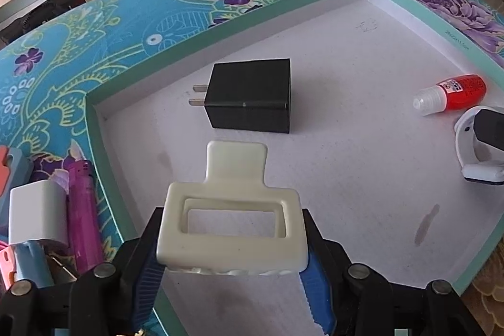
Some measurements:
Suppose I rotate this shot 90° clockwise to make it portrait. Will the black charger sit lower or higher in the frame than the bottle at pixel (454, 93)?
Higher

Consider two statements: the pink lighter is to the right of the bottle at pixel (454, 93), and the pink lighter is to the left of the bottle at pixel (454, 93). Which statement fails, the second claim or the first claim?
The first claim

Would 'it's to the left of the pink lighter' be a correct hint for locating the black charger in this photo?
No

